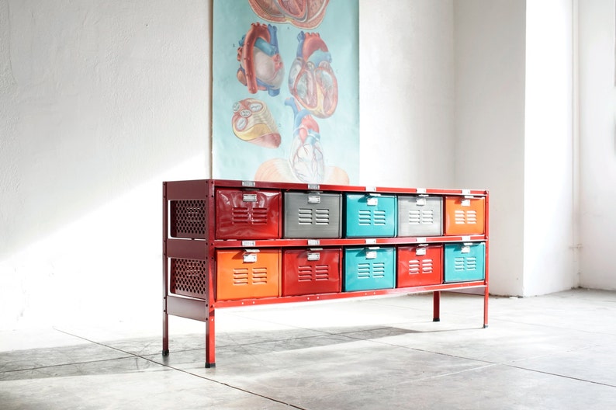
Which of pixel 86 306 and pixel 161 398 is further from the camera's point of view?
pixel 86 306

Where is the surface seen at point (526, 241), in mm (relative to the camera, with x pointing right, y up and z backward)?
(2769, -457, -8719)

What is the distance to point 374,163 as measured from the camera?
8531 mm

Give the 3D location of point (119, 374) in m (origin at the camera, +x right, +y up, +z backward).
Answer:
(-1.17, -1.05, -4.27)

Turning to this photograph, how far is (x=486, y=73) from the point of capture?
912 cm

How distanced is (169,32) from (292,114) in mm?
1635

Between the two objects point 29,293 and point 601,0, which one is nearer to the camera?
point 29,293

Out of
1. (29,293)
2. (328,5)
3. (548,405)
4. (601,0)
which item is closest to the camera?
(548,405)

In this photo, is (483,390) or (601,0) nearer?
(483,390)

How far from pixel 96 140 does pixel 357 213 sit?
2.57 m

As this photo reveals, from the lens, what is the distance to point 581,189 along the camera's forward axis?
9.65m

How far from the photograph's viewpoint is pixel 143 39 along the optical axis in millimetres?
6566

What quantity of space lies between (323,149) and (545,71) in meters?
3.34

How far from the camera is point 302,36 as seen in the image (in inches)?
305

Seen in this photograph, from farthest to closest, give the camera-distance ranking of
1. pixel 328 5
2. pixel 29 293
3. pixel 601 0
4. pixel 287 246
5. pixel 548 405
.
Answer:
1. pixel 601 0
2. pixel 328 5
3. pixel 29 293
4. pixel 287 246
5. pixel 548 405

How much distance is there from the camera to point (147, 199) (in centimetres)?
661

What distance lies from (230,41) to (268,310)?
2.87 meters

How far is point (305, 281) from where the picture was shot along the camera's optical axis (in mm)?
5070

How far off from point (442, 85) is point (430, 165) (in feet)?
3.73

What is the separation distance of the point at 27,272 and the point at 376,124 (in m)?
4.50

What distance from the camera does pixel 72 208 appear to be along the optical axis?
6.15 meters

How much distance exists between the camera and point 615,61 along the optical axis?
931 cm

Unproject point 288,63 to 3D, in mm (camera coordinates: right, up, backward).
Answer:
(-219, 1564, -7598)
